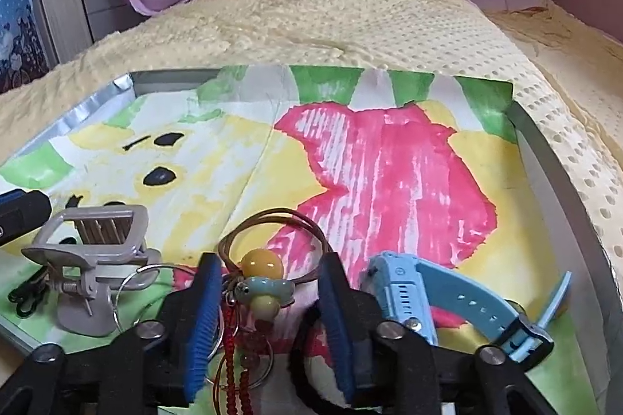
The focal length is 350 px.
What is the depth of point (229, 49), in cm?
44.3
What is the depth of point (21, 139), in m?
0.288
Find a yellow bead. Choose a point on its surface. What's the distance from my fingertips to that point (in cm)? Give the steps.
Where the fingertips would meet: at (267, 270), depth ≈ 12.9 cm
Yellow bead: at (261, 261), depth ≈ 13.7 cm
Ahead = object depth − fingertip depth = 13.7 − 12.9 = 0.8 cm
Right of the fingertips ≈ -0.3 cm
Down from the fingertips ≈ -0.2 cm
Distance = √(ahead² + right² + down²) = √(0.8² + (-0.3)² + (-0.2)²) = 0.9 cm
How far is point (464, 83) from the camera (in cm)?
23.1
